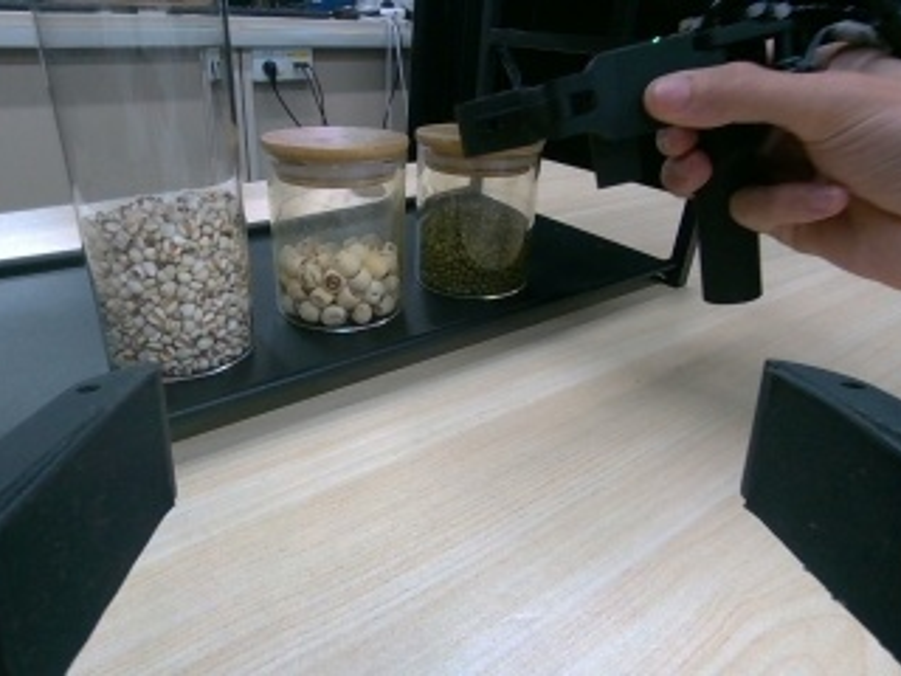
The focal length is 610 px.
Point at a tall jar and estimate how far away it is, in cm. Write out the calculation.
Pixel: (136, 54)
Edges: (75, 193), (237, 177)
Apparent span = sqrt((237 - 75)^2 + (193 - 177)^2) = 163 px
Actual span: about 5.9 cm
Distance from the camera = focal length * actual span / apparent span = 610 * 5.9 / 163 = 22.1 cm
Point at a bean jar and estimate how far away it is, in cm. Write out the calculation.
Pixel: (336, 181)
Edges: (271, 229), (404, 229)
Apparent span = 404 - 271 = 133 px
Actual span: about 6.5 cm
Distance from the camera = focal length * actual span / apparent span = 610 * 6.5 / 133 = 29.8 cm
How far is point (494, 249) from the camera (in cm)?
33.9
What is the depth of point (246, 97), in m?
2.04
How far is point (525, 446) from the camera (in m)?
0.24
